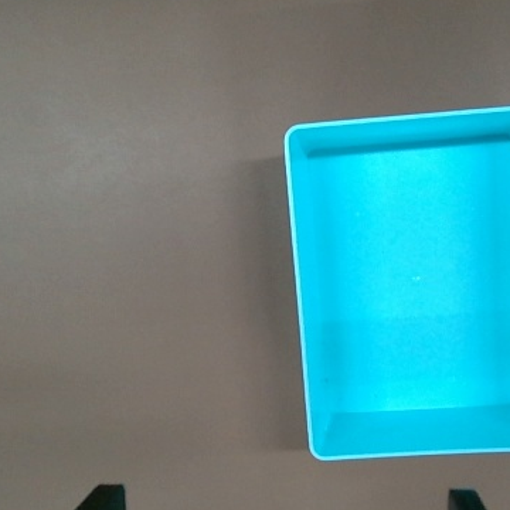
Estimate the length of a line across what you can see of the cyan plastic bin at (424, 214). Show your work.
Actual size ≈ 32.8 cm
Edges: (418, 115), (441, 453)
Size in the image = √((441 - 418)² + (453 - 115)²) = 339 px
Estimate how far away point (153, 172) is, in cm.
61.8
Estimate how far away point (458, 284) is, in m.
0.616
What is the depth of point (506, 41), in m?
0.575
